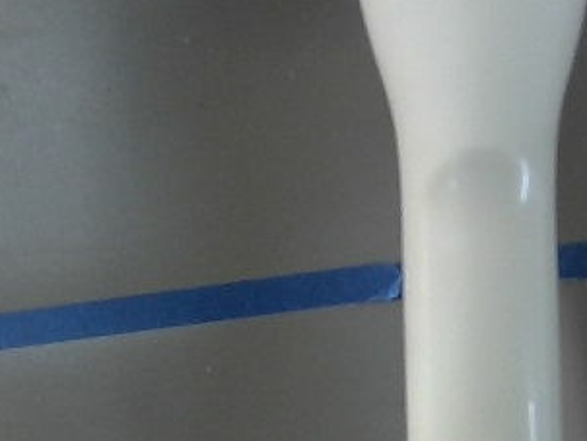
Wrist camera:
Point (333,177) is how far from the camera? 22.2 centimeters
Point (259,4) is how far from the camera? 21.2 centimeters
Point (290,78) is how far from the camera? 21.6 centimeters
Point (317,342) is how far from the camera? 23.5 centimeters
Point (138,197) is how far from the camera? 23.0 centimeters
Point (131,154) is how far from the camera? 22.7 centimeters
